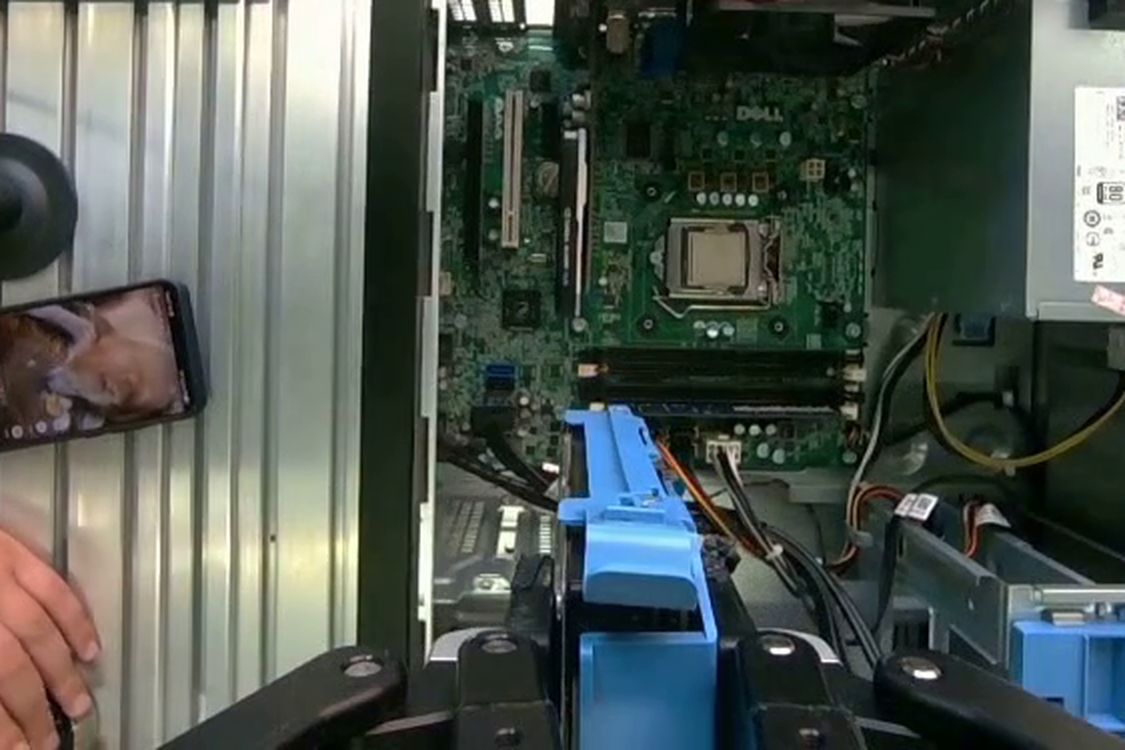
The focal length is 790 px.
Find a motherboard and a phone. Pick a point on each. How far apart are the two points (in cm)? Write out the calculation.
Motherboard: pixel (657, 239), depth ≈ 44.7 cm
Phone: pixel (87, 365), depth ≈ 43.8 cm
Gap in the image plane ≈ 32.7 cm
Depth gap = 44.7 − 43.8 = 0.9 cm
Distance = √(gap in the image plane² + depth gap²) = √(32.7² + 0.9²) = 32.7 cm
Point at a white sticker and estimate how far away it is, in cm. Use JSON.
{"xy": [1123, 129], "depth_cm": 31.3}
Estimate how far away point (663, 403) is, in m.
0.438
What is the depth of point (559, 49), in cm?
44.6
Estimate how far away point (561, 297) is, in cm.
37.7
